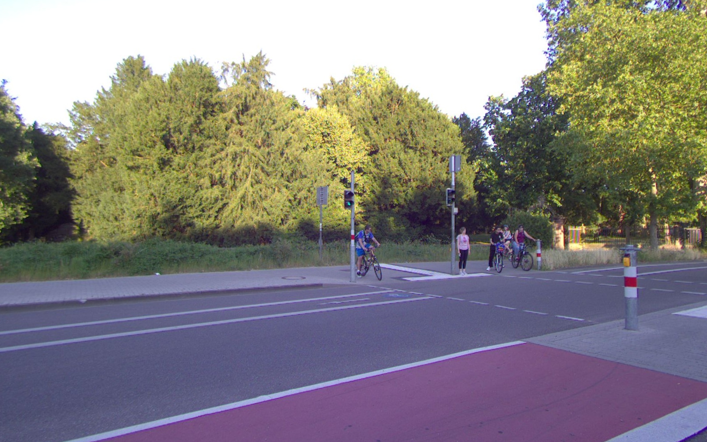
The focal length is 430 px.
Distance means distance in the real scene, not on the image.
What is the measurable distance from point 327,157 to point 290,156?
18.6 feet

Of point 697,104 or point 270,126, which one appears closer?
point 697,104

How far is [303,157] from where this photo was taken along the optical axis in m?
34.3

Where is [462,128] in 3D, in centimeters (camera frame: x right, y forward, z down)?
(1465, 5895, -1208)

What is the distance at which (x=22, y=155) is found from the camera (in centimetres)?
3400

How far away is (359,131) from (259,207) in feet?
44.6

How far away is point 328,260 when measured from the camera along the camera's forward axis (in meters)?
18.9

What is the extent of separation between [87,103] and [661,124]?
4498 cm

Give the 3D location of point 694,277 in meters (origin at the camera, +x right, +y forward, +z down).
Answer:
(10.77, 14.20, 1.71)

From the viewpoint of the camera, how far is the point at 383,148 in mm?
40733

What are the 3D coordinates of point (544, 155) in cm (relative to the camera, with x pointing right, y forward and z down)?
(2206, 5114, -738)

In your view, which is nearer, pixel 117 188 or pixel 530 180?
pixel 117 188

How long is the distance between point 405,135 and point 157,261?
3017cm

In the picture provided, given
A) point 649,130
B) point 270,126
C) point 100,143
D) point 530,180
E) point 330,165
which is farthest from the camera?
point 530,180

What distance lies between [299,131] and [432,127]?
12.2 metres

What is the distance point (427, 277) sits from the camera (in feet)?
47.7

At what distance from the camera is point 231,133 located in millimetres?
35533

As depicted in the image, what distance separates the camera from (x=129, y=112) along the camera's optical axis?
36.7 metres

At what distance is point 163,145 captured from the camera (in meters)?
35.7

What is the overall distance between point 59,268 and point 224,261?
5.34m

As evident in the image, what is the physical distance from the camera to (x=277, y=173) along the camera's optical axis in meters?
34.4

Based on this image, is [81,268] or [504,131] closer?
[81,268]

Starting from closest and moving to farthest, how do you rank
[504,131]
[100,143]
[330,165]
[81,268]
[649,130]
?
[81,268] → [649,130] → [330,165] → [100,143] → [504,131]
